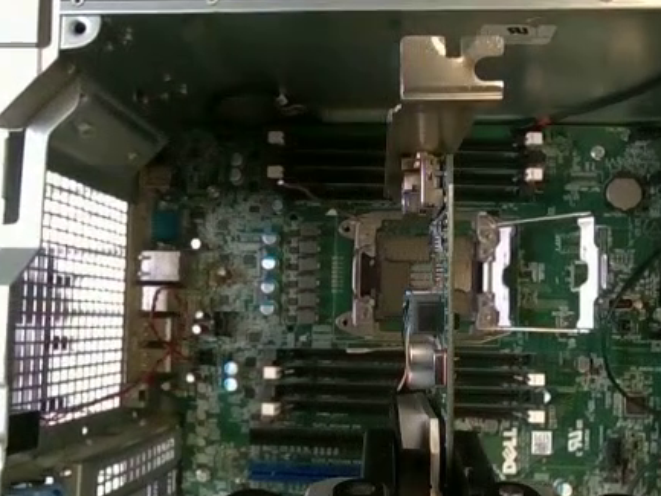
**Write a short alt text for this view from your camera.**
A robot gripper holds a circuit card over a green motherboard inside an open computer case.

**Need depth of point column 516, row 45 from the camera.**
25.8cm

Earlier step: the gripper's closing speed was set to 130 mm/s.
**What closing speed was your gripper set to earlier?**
My gripper's closing speed was set to 130 mm/s.

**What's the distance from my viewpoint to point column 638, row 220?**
33.3cm

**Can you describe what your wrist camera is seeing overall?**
I'm looking into an open computer case with a green motherboard that has memory slots, an open metal CPU socket frame and various connectors. In front of it, my gripper is holding a circuit card edge-on, with a metal bracket at its far end. A perforated metal vent panel is on the left, with some thin red and black wires around the board.

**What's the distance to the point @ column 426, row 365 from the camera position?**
15.0cm

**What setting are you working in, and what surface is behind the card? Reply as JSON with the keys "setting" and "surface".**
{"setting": "inside an open computer case", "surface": "green motherboard"}

